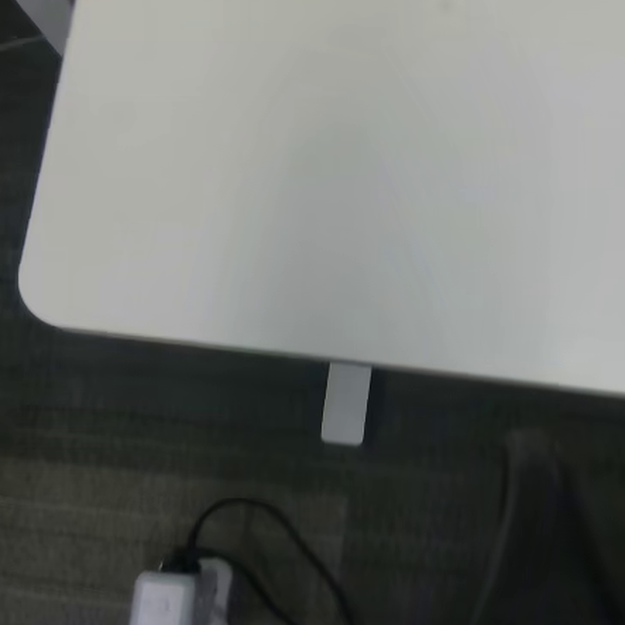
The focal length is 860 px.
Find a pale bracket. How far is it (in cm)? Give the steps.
Position in the image: (344, 401)
Endpoints: (325, 402), (367, 407)
Size in the image = sqrt((367 - 325)**2 + (407 - 402)**2) = 42 px
True size ~ 6.8 cm
Depth = focal length * true size / size in the image = 860 * 6.8 / 42 = 139.2 cm
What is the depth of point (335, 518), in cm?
137.7
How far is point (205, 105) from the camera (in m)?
0.510
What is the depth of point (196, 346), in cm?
48.2
